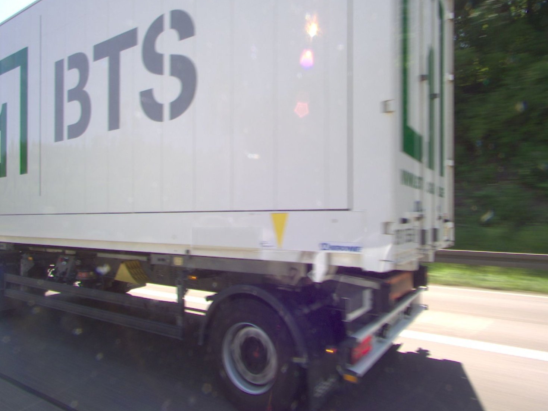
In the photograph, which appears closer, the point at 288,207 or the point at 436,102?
the point at 436,102

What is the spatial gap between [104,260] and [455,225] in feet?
13.2

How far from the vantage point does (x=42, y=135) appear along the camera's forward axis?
446cm

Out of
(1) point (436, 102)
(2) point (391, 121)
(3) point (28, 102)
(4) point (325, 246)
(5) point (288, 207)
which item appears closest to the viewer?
(1) point (436, 102)

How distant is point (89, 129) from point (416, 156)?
130 inches

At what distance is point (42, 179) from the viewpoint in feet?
14.6

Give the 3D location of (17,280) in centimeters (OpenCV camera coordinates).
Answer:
(-340, 96, 497)

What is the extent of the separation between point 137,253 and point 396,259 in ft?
8.42

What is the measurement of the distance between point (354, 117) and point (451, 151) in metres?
0.62

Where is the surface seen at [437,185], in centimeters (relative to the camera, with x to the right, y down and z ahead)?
(90, -10, 200)

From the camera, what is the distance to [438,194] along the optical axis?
200 cm

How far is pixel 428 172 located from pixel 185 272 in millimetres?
2750

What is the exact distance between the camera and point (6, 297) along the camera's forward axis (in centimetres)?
502

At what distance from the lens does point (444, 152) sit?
6.55ft

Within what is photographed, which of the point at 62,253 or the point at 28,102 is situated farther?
the point at 62,253

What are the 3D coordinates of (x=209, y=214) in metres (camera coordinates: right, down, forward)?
(-0.51, 0.07, 2.94)

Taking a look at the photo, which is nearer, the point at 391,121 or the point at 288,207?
the point at 391,121

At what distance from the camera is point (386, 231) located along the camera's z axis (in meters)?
2.17

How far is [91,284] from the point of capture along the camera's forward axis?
4.47m

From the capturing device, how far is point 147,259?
168 inches

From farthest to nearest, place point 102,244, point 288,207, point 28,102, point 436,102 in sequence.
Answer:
point 28,102 → point 102,244 → point 288,207 → point 436,102

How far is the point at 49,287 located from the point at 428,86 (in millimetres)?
4499

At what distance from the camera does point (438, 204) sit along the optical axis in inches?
78.7
